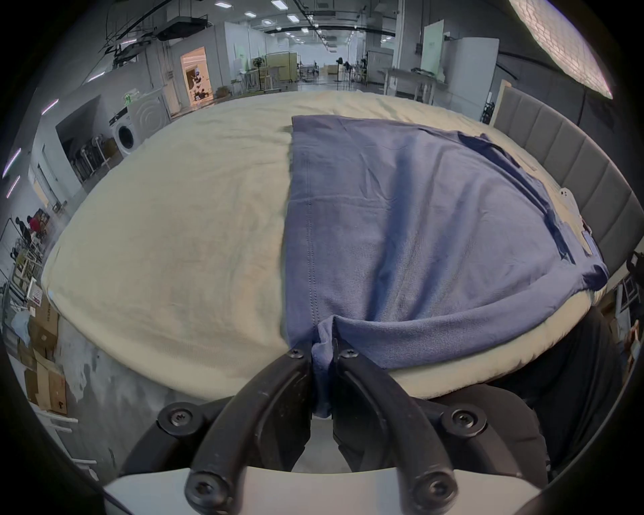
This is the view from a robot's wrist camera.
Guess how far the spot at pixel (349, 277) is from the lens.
13.8 centimetres or so.

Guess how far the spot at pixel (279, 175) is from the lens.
20.5 centimetres or so.

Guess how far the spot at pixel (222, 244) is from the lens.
15.2 centimetres or so.

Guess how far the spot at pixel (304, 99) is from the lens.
51.5 centimetres or so.

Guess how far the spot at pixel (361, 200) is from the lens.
18.1 centimetres or so.

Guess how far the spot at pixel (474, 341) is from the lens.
10.5 centimetres or so.

